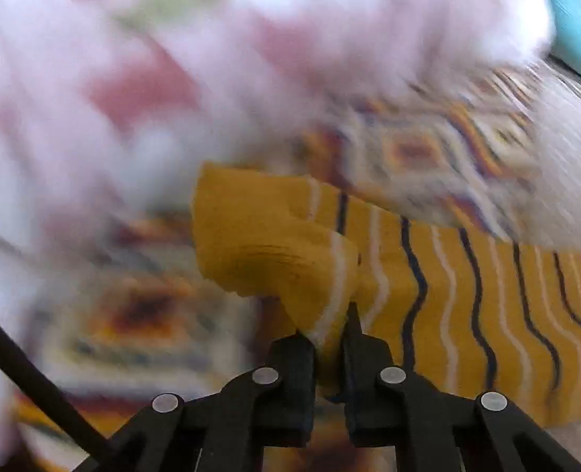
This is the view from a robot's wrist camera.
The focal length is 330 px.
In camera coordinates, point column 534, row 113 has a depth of 13.2 inches.
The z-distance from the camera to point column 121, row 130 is 5.2 inches.
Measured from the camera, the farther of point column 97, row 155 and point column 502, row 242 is point column 502, row 242.
